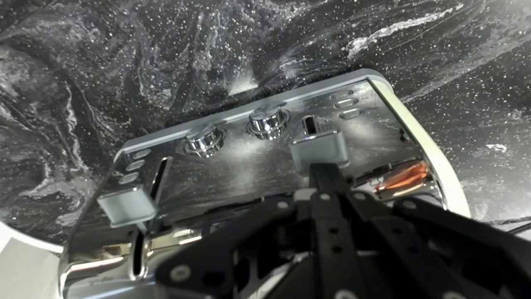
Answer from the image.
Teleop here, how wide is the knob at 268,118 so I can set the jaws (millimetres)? approximately 28 mm
